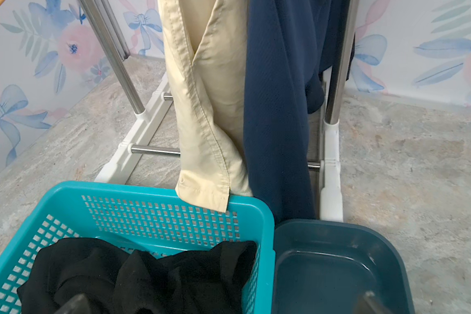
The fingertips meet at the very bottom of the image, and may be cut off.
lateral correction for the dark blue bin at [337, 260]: right
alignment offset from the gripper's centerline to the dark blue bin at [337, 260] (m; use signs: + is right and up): [0.15, -0.21]
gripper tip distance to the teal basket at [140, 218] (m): 0.36
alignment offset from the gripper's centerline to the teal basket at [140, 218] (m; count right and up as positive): [-0.14, -0.19]
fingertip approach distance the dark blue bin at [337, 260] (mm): 225
